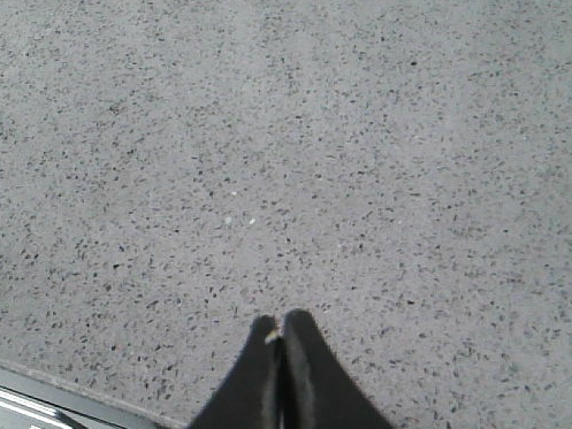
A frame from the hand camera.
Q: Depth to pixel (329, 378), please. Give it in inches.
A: 3.4 inches
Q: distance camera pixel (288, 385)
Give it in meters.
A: 0.093 meters
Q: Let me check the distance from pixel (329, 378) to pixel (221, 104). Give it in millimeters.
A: 245 millimeters
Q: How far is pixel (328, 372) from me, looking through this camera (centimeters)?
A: 8.9 centimeters
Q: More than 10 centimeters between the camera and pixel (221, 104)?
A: Yes
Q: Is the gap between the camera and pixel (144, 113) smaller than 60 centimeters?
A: Yes
